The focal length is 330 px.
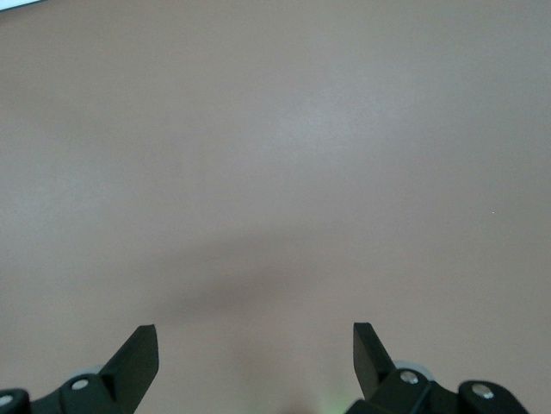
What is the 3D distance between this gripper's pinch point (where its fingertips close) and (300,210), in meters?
0.495

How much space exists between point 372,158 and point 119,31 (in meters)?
0.535

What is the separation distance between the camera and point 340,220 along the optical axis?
0.651 metres

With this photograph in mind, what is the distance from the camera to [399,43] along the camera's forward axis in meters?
0.605

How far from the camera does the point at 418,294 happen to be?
663 mm

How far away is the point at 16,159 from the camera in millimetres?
662

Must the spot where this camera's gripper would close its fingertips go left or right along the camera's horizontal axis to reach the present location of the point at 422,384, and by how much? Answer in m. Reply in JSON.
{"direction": "right", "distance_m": 0.055}

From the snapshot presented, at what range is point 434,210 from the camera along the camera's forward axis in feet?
2.102

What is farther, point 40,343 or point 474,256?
point 40,343

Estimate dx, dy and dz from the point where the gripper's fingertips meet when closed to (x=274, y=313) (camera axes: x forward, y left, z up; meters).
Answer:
(0.517, -0.004, -0.155)

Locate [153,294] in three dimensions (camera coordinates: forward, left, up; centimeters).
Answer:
(68.5, 25.6, -17.8)

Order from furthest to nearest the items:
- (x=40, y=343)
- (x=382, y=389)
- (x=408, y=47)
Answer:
1. (x=40, y=343)
2. (x=408, y=47)
3. (x=382, y=389)

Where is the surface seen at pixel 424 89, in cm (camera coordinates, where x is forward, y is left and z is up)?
(61.3, -27.3, 22.0)

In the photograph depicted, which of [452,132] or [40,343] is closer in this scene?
[452,132]

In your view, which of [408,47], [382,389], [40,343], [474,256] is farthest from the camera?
[40,343]

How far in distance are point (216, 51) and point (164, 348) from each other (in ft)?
1.990

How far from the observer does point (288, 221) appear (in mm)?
656

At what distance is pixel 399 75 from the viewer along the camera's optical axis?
24.10 inches

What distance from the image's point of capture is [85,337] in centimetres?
70.3

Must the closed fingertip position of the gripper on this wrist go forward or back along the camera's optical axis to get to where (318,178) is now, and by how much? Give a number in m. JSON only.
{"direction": "forward", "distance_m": 0.479}

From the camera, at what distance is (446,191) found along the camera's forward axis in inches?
25.01

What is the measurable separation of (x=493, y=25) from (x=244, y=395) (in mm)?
869

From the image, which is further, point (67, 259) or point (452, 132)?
point (67, 259)

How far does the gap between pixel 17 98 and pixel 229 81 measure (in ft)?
1.378

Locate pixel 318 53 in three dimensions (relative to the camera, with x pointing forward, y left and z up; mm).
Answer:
(613, -76, 287)

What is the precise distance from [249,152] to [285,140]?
7.3cm

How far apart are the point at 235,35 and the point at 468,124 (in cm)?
46.5
